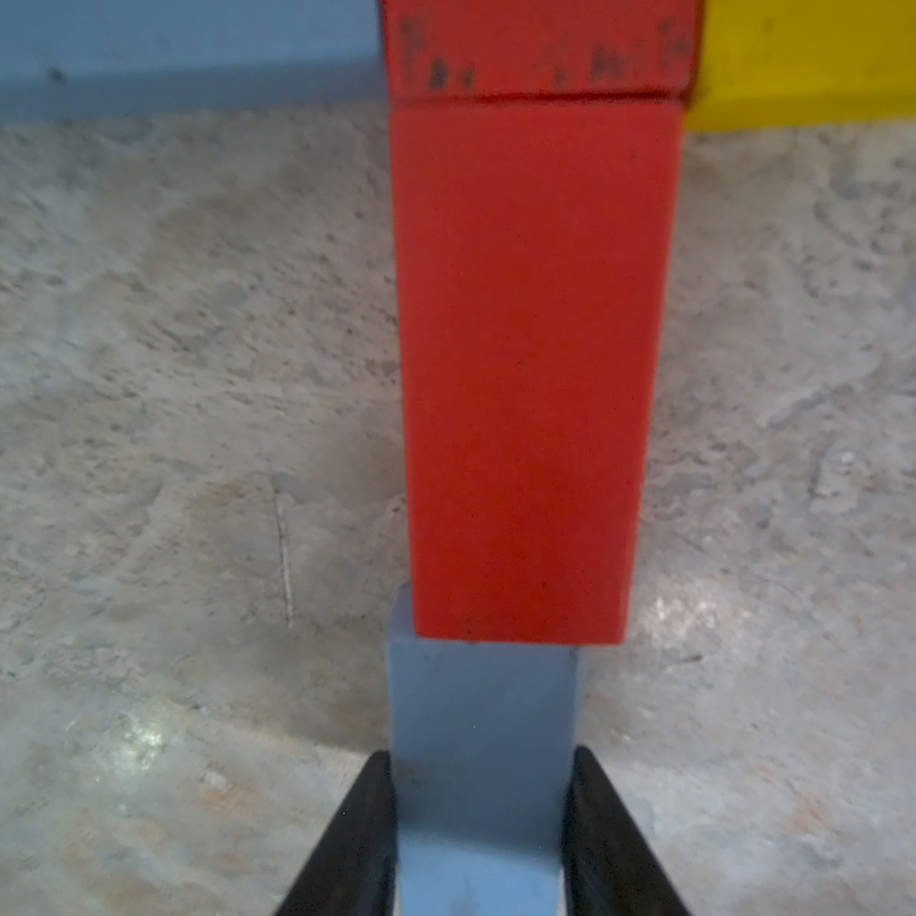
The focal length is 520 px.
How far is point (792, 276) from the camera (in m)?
0.066
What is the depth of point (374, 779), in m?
0.082
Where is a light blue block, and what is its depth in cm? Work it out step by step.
Location: (481, 698)
Opposite edges: (391, 751), (572, 751)
Size in the image = 572 - 391 = 181 px
Physical size ≈ 2.7 cm
Distance = focal length * physical size / size in the image = 520 * 2.7 / 181 = 7.8 cm
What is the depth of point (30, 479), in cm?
8.2
